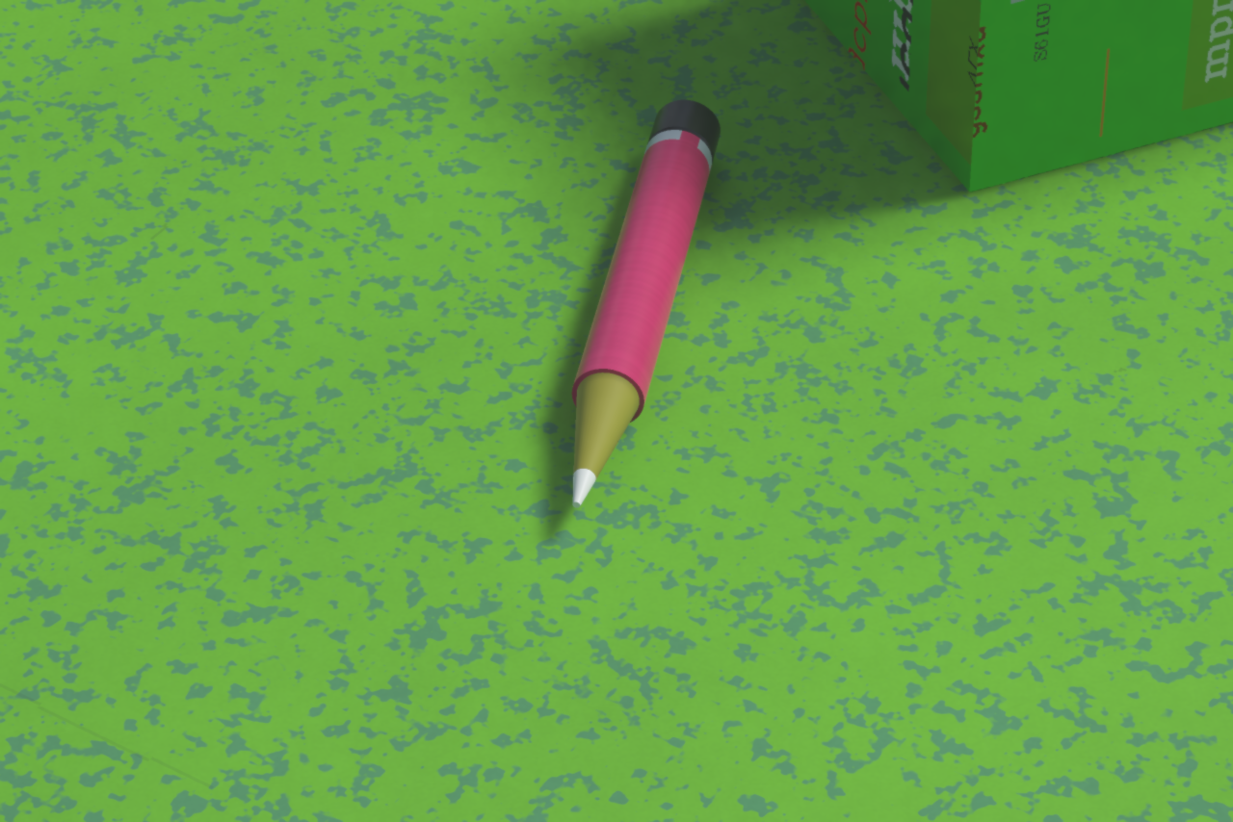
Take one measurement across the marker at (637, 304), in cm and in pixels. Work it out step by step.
True span ≈ 1.1 cm
Opposite edges: (601, 294), (668, 314)
Apparent span = √((668 − 601)² + (314 − 294)²) = 70 px
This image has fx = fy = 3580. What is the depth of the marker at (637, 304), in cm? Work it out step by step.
Distance = focal length × true span / apparent span = 3580 × 1.1 / 70 = 56.3 cm
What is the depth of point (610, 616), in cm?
52.2
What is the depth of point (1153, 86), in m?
0.60
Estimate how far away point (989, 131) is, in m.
0.59
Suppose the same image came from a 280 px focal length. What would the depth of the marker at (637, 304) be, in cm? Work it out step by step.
Distance = focal length × true span / apparent span = 280 × 1.1 / 70 = 4.4 cm
